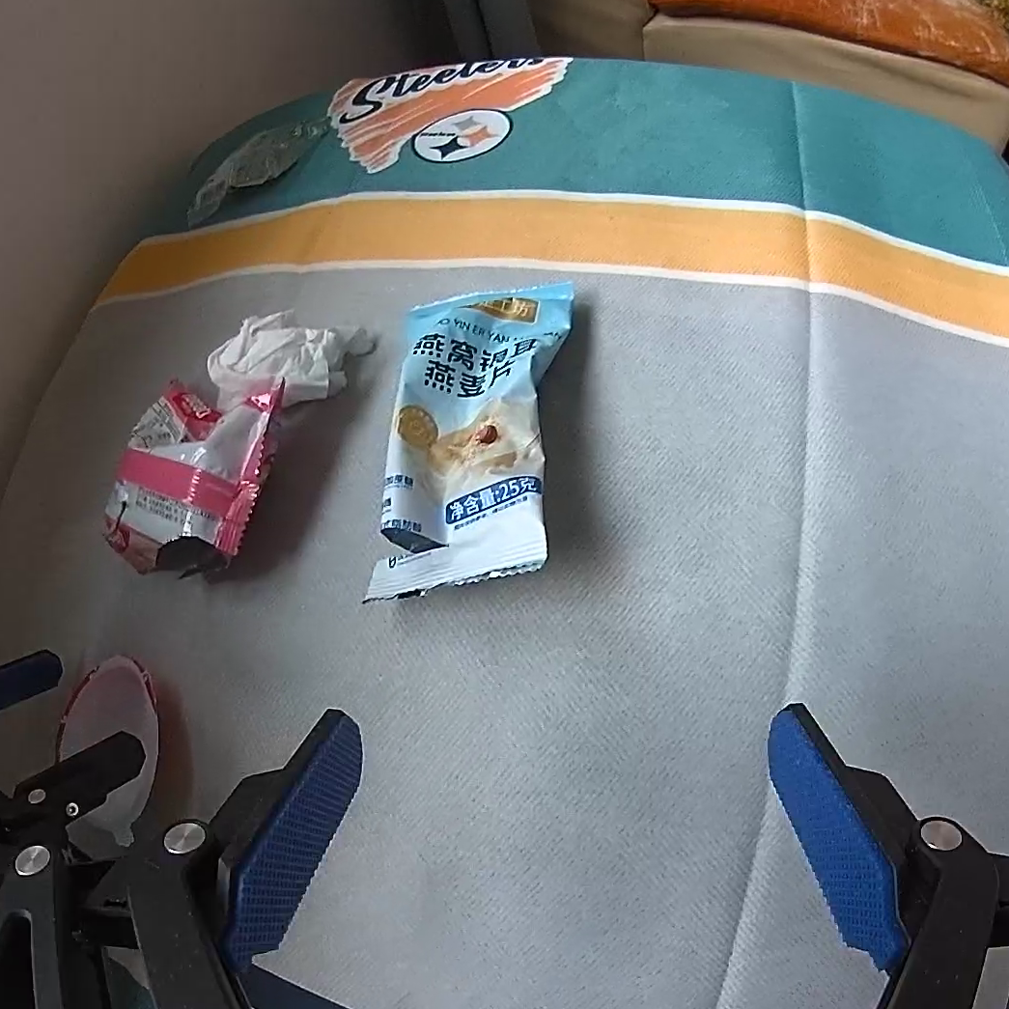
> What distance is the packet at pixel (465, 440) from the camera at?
The packet at pixel (465, 440) sits about 0.184 metres away.
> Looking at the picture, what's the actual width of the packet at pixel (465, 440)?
About 0.049 metres.
